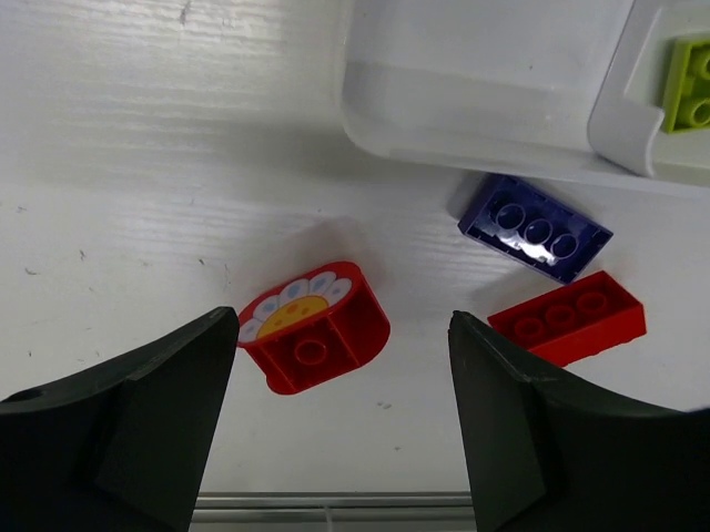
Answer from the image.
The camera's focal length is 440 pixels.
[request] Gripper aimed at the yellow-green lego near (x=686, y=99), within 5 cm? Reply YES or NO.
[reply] NO
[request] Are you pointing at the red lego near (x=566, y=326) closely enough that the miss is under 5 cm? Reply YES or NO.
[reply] NO
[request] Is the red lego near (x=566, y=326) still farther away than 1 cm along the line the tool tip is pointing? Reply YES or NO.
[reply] YES
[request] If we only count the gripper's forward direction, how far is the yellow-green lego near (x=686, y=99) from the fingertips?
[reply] 6.6 cm
